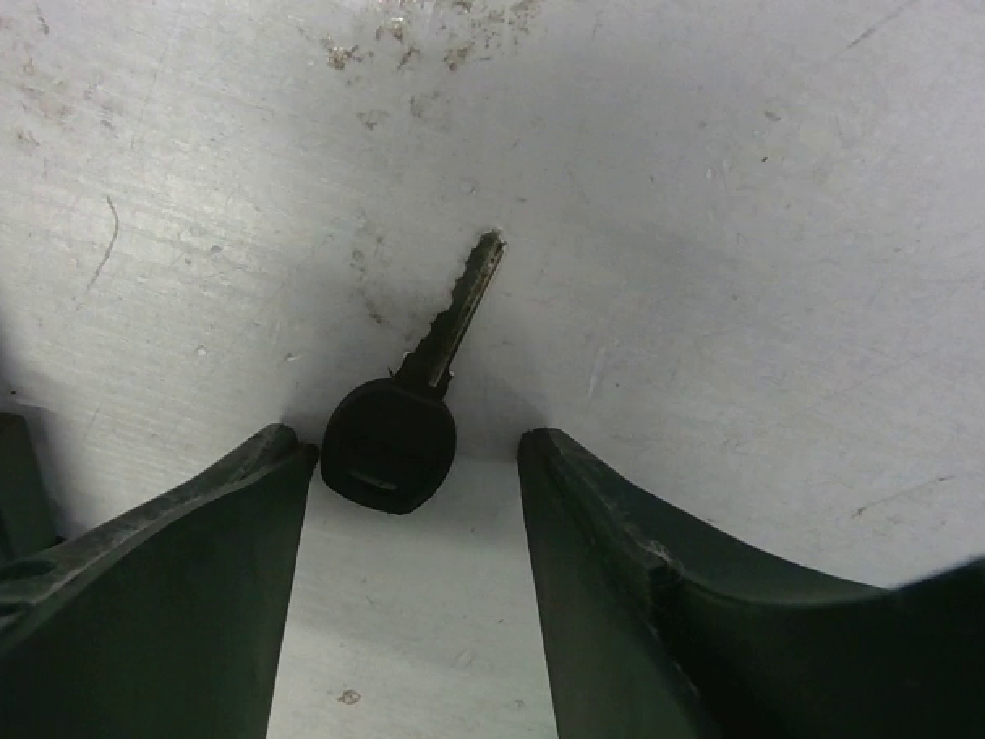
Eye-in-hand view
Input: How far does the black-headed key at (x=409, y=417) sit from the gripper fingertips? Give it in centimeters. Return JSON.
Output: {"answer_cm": 1.0}
